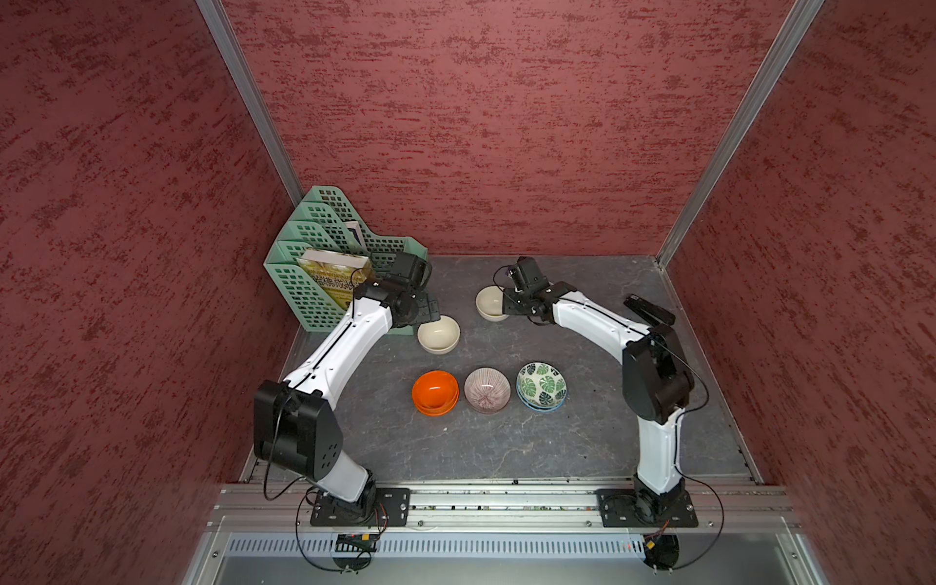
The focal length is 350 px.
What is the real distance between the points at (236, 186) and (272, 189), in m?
0.15
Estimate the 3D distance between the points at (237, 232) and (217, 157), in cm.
16.2
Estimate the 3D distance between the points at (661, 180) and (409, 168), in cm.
73.4
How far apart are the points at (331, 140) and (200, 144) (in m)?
0.30
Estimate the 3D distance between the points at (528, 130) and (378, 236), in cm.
58.3
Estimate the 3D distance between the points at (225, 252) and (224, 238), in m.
0.03
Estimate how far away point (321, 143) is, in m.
0.95
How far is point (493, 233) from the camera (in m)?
1.19
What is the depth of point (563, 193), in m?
1.07
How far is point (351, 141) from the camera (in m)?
0.95
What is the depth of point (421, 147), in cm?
95.2
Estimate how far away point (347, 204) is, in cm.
107.9
